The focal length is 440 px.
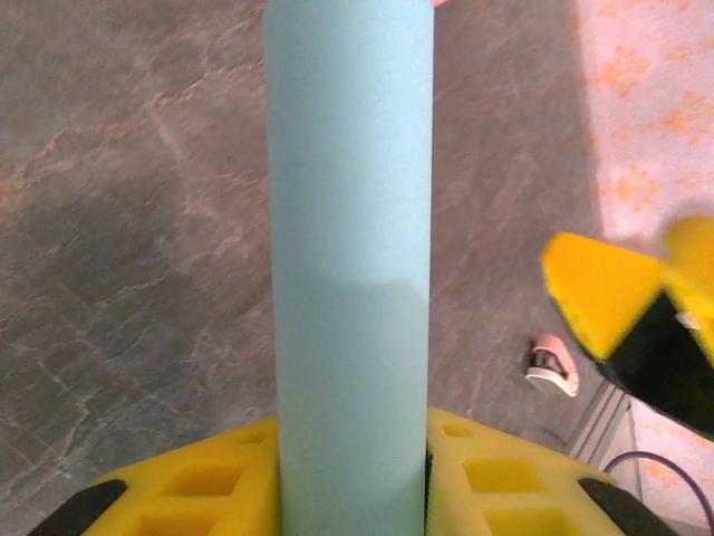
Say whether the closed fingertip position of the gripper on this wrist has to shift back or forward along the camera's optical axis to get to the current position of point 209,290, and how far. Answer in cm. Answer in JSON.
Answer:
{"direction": "forward", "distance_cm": 9.4}

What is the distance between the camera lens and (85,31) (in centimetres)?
15.6

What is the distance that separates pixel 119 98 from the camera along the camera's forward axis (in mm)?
163

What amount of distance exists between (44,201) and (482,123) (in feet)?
1.02

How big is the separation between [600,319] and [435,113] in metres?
0.18

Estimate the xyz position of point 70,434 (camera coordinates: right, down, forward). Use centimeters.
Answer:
(-9.8, 5.8, 15.1)

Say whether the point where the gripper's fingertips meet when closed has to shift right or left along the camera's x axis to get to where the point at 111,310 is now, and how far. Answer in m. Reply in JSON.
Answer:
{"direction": "left", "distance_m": 0.090}

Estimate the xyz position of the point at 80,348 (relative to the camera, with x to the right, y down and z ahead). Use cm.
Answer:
(-9.6, 2.8, 15.4)

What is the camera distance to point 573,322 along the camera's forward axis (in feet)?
0.71

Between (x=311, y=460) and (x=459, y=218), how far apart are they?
0.944 feet

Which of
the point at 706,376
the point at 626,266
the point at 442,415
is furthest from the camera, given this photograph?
the point at 626,266

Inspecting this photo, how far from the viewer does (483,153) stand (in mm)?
355

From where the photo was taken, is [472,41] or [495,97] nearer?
[472,41]

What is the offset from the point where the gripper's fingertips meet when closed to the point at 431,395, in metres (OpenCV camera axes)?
(0.053, 0.052, 0.207)

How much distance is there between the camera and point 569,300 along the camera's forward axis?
0.698 ft

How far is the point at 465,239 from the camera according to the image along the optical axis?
334mm

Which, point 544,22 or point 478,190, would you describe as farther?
point 544,22

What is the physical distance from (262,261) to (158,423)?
8.1 centimetres

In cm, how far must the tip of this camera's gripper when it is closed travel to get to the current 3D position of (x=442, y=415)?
2.0

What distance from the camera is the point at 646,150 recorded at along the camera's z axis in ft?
1.71

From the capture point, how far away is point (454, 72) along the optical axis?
1.068 feet

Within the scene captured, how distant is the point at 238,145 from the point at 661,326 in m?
0.22

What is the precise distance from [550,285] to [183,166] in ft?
0.59

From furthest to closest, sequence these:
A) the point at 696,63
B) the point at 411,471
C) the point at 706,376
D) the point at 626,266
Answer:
1. the point at 696,63
2. the point at 626,266
3. the point at 706,376
4. the point at 411,471

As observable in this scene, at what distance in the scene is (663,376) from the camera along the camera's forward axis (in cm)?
20.2

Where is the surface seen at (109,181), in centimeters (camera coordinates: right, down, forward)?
(-8.9, -3.2, 16.1)

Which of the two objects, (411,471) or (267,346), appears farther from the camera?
(267,346)
